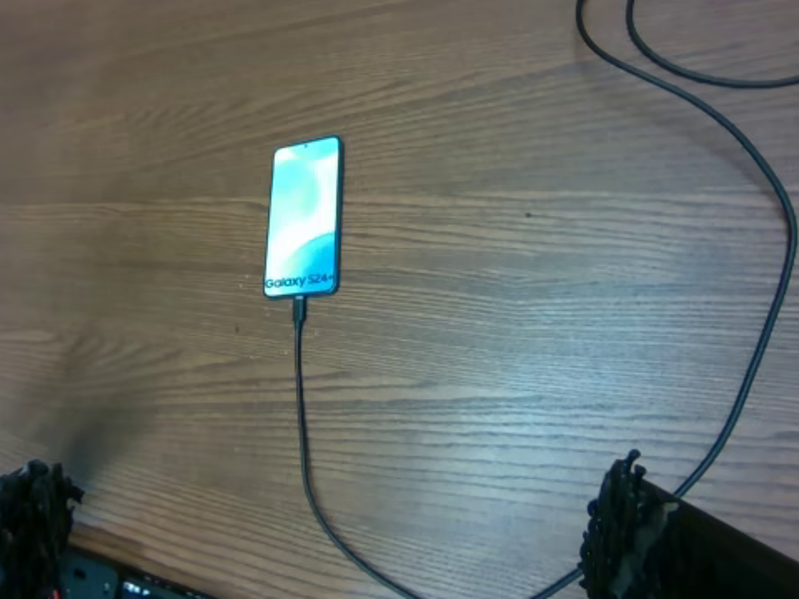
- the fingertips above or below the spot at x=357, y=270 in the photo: below
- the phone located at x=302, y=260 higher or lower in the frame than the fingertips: higher
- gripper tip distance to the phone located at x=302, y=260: 414 millimeters
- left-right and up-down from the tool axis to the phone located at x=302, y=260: 35 millimeters to the left / 107 millimeters down
